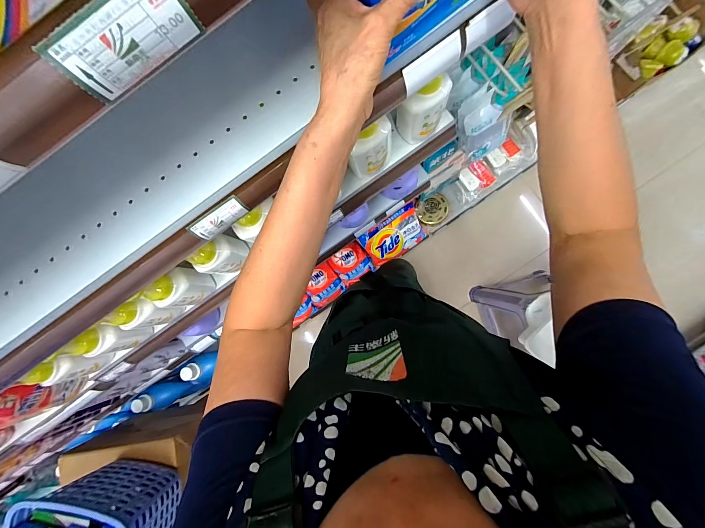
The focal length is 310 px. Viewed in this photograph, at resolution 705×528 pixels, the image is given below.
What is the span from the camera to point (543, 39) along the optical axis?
26.5cm

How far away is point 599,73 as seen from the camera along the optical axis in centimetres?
25.9

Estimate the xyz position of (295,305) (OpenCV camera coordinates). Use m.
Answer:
(-0.063, 0.046, 0.344)

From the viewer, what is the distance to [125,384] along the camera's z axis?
926 millimetres

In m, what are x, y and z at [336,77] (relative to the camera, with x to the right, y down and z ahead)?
(-0.012, -0.142, 0.236)

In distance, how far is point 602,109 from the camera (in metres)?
0.274

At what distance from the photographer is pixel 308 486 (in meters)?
0.212

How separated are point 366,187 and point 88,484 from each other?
3.060 ft

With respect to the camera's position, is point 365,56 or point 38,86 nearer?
point 38,86

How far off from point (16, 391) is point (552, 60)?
35.46 inches

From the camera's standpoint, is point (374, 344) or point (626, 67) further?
point (626, 67)

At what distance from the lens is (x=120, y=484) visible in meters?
0.735

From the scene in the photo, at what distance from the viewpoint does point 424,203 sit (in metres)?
1.349

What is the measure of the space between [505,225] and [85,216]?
5.123 feet

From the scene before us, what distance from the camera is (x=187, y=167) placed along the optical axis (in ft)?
1.125

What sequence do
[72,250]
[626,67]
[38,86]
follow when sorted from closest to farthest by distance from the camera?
[38,86]
[72,250]
[626,67]

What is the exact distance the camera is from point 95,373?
624mm

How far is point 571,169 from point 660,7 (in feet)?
3.454

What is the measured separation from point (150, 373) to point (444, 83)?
1.128m

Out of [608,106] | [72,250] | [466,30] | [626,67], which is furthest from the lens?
[626,67]

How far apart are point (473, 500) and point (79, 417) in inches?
47.15

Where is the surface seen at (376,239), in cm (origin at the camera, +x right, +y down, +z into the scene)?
(9.7, -10.0, 124.8)

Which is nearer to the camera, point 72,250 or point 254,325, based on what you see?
point 254,325
